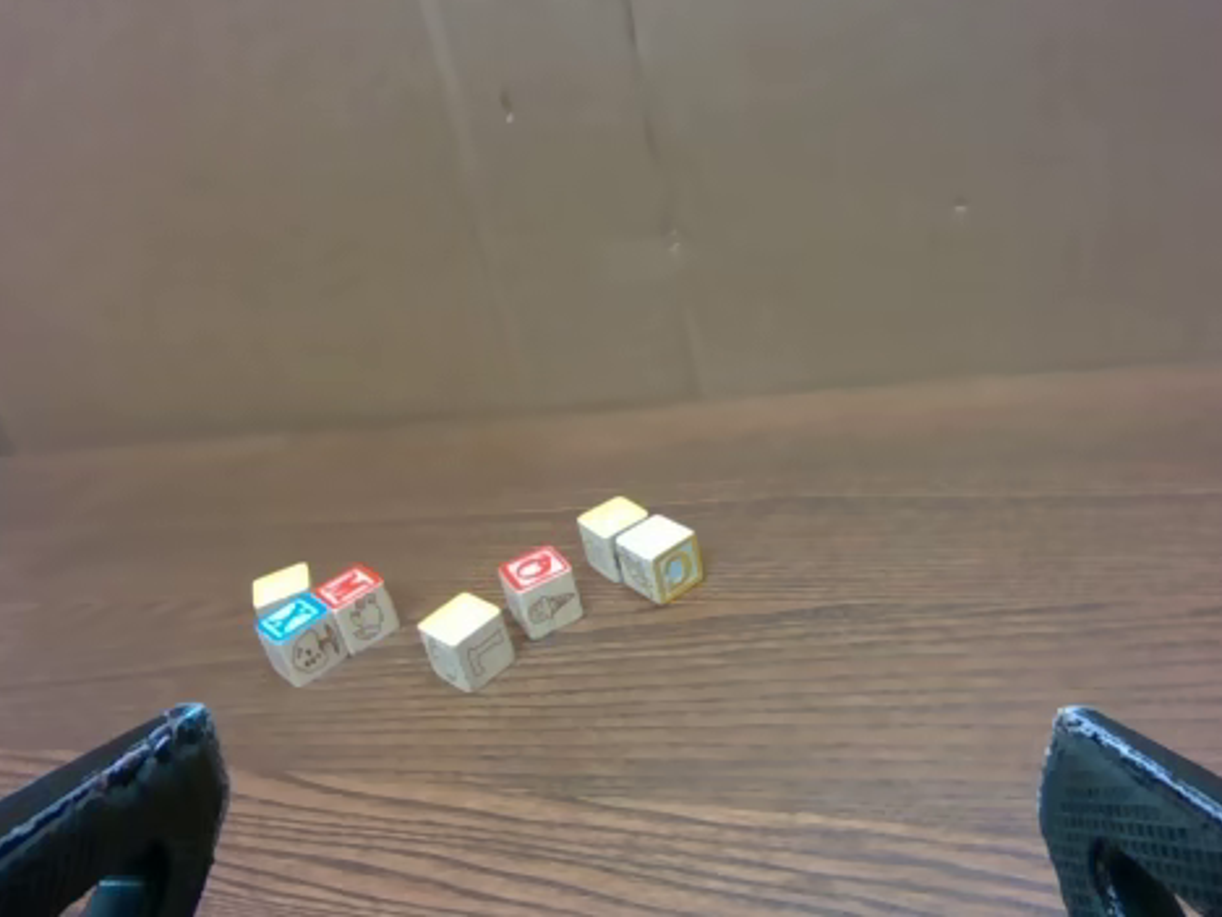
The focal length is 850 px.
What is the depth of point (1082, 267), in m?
0.532
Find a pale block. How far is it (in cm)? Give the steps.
Location: (463, 630)
Opposite edges: (443, 608), (493, 674)
Apparent span = sqrt((493 - 443)^2 + (674 - 608)^2) = 83 px
True span: about 3.9 cm
Depth = focal length * true span / apparent span = 850 * 3.9 / 83 = 39.9 cm
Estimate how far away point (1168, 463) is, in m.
0.439
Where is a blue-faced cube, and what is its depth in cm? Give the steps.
Location: (301, 638)
Opposite edges: (283, 602), (319, 674)
Apparent span = sqrt((319 - 283)^2 + (674 - 602)^2) = 80 px
True span: about 4.2 cm
Depth = focal length * true span / apparent span = 850 * 4.2 / 80 = 44.6 cm
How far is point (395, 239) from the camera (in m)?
0.661
